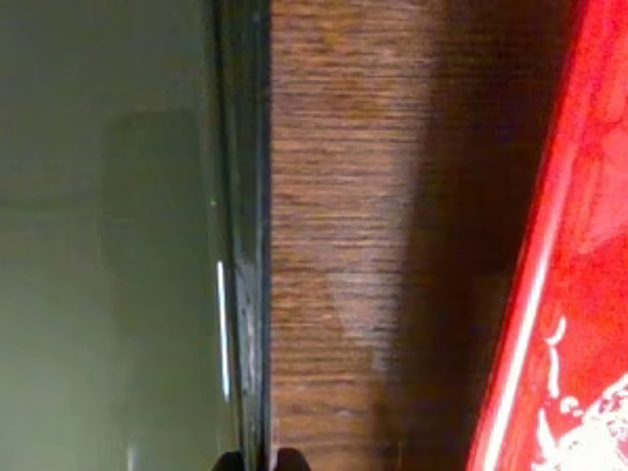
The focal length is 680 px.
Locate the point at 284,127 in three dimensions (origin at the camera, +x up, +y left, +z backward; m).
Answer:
(0.016, 0.005, -0.102)

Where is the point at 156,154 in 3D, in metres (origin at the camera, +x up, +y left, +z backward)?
(0.012, 0.024, -0.101)

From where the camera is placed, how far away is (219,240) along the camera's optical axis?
0.352ft

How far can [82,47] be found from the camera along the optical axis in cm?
9.5

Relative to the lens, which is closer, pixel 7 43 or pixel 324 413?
pixel 7 43

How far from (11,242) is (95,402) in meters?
0.031

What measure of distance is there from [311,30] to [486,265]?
0.153 feet

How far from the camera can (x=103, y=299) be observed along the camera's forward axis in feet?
0.357

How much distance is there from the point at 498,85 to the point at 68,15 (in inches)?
2.46

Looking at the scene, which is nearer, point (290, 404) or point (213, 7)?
point (213, 7)

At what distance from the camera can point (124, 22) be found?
9.5 cm

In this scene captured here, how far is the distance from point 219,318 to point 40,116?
0.138 ft

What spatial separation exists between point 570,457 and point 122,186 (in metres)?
0.092

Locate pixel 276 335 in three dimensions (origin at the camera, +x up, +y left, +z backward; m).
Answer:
(-0.017, 0.006, -0.114)

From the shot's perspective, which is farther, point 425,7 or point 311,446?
point 311,446

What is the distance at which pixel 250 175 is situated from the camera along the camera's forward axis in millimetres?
104

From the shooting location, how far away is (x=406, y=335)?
11.6cm

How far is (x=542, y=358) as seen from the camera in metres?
0.118

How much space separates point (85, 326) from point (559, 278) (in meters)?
0.078

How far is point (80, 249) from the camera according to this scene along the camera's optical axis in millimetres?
106

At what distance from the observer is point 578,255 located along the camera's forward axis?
0.369 ft
